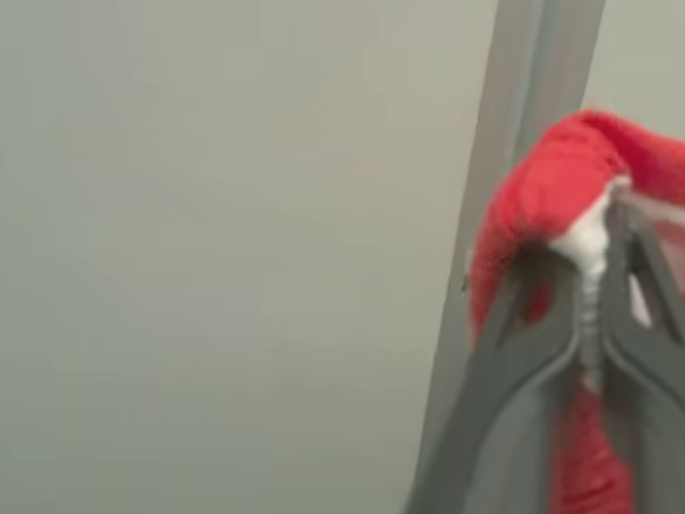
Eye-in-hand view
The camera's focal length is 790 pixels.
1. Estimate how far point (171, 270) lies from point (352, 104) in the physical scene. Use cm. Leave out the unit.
13.5
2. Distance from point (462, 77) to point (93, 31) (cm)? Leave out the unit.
18.8
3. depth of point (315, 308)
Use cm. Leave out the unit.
50.3
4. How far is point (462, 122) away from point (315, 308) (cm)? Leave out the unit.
14.5
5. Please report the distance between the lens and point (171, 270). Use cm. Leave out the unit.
47.3
